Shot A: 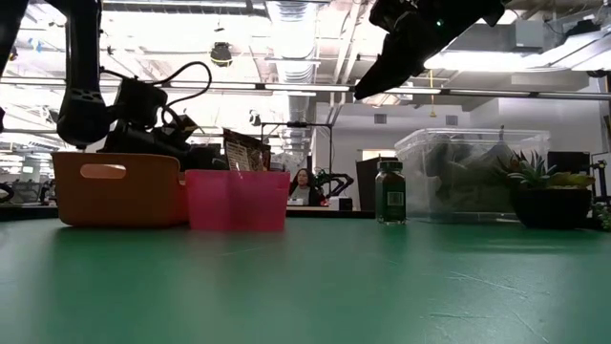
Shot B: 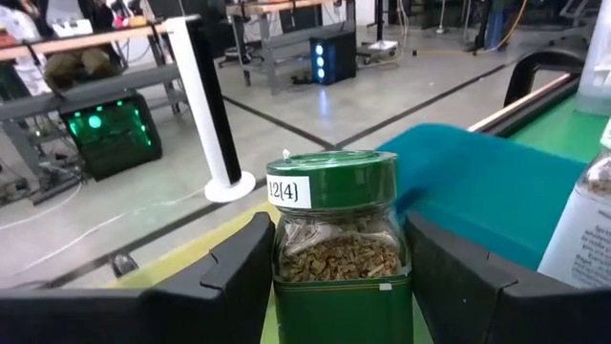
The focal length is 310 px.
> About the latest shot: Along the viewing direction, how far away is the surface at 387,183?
0.09 m
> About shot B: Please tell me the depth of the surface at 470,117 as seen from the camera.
2.33 m
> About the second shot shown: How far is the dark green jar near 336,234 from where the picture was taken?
0.09 m
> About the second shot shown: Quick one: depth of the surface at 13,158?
2.43 m
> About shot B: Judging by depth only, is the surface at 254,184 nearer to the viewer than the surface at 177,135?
Yes
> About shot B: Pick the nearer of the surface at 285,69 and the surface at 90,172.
The surface at 90,172
